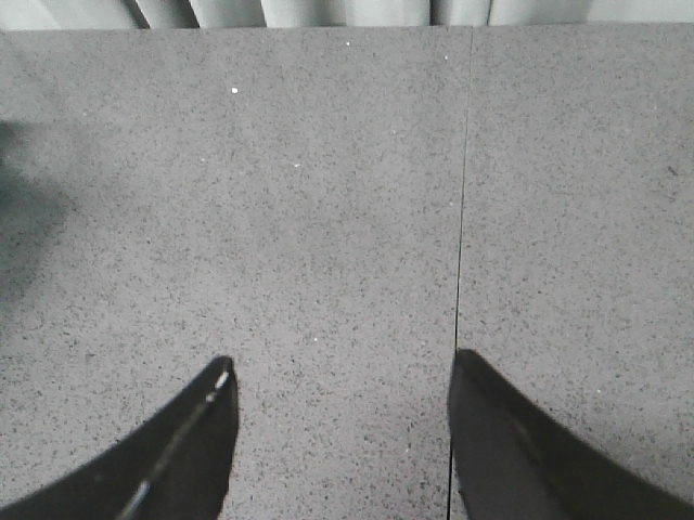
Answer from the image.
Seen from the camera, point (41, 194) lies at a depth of 522 mm.
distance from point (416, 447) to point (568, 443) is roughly 298 mm
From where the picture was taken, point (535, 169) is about 465 mm away.
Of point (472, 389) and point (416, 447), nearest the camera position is point (472, 389).
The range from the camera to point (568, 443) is 79 mm.
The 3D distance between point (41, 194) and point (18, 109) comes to 139 mm.
